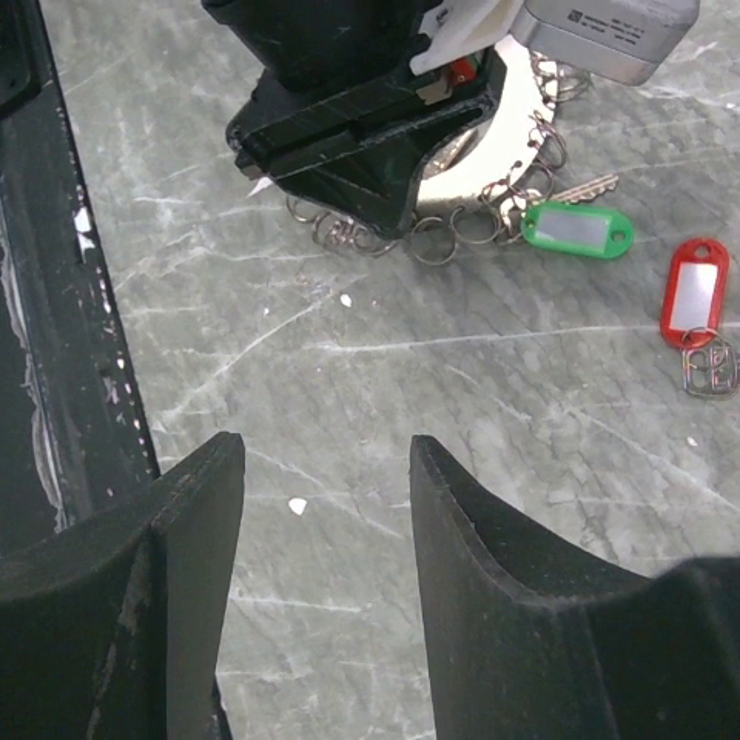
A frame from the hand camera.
how long the red tag at (702, 261) in real life 0.049 m
Give an estimate of the distance between the small key at (588, 191) and the red tag at (702, 261). 0.059 m
